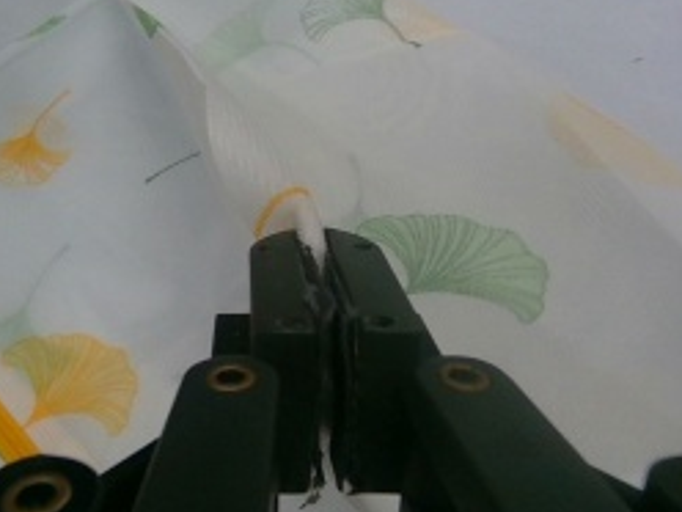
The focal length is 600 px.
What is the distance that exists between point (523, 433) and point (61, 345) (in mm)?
173

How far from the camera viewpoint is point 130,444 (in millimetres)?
175

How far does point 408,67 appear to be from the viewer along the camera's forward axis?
0.27 m

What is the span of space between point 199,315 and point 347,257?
10.4cm

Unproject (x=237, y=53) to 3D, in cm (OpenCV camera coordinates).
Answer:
(-5.0, -9.7, 28.1)

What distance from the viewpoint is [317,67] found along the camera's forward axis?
27.1 centimetres

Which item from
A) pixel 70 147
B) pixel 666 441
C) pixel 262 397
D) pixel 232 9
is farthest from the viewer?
pixel 232 9

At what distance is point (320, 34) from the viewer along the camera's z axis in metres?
0.29

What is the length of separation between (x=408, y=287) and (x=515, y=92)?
0.345 ft

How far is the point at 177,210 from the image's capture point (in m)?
0.23

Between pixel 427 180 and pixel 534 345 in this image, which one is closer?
pixel 534 345

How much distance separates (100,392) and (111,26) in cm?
20.8

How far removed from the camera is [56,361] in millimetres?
192

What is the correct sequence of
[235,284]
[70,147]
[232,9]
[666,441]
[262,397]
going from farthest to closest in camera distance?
[232,9] > [70,147] > [235,284] > [666,441] > [262,397]

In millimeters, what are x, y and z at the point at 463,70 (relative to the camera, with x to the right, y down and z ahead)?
(51, -80, 264)

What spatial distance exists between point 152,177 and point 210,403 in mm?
187

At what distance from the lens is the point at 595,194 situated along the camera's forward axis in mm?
221

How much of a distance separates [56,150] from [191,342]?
123 mm

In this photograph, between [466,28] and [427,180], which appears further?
[466,28]

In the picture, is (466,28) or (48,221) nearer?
(48,221)

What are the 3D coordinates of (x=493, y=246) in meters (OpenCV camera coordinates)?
(0.050, -0.003, 0.210)

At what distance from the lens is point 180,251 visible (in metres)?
0.21

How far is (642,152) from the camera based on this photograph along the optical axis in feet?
0.76
